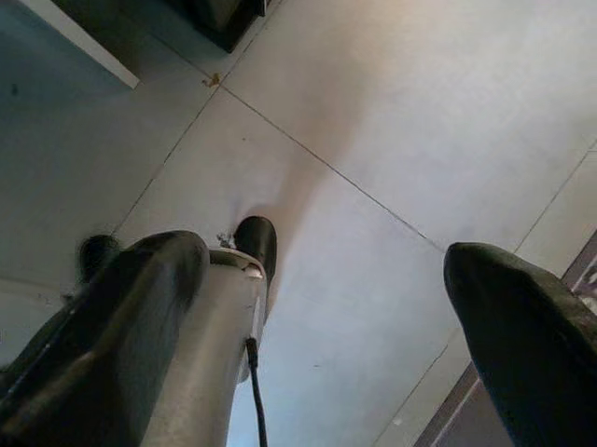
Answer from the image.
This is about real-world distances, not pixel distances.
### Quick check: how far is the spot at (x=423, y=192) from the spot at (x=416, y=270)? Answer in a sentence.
The spot at (x=423, y=192) and the spot at (x=416, y=270) sit about 132 mm from each other.

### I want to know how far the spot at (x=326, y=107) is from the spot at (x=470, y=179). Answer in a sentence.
The actual distance between the spot at (x=326, y=107) and the spot at (x=470, y=179) is close to 265 mm.

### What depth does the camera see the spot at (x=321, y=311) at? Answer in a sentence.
Judging by eye, the spot at (x=321, y=311) is 642 mm from the camera.

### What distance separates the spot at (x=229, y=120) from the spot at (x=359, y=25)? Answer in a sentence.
From the spot at (x=229, y=120) to the spot at (x=359, y=25) it is 256 mm.

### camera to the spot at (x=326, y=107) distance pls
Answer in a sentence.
Relative to the camera, the spot at (x=326, y=107) sits at a depth of 611 mm.

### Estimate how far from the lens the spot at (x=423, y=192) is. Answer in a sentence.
In camera coordinates, the spot at (x=423, y=192) has a depth of 623 mm.

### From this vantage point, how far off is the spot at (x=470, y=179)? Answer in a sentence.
Seen from the camera, the spot at (x=470, y=179) lies at a depth of 621 mm.

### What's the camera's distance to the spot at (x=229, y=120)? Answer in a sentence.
Relative to the camera, the spot at (x=229, y=120) sits at a depth of 612 mm.

